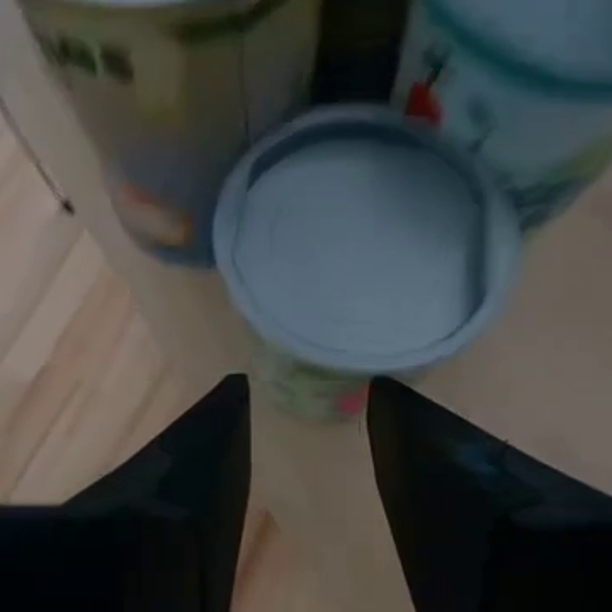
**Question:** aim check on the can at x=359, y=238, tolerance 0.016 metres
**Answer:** No.

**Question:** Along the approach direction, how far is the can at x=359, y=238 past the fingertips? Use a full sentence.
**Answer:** Along the tool axis, the can at x=359, y=238 sits beyond the tool tip by 0.022 metres.

